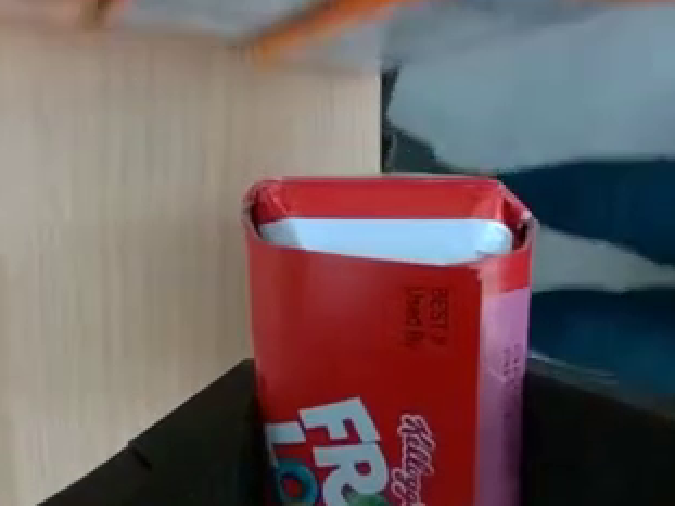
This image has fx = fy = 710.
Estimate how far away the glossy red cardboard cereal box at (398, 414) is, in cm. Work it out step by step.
Real size ≈ 3.3 cm
Edges: (259, 414), (519, 414)
Size in pixels = 519 - 259 = 260 px
Depth = focal length × real size / size in pixels = 710 × 3.3 / 260 = 9.0 cm
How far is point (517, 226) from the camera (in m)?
0.086
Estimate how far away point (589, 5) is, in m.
0.134
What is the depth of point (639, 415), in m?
0.070
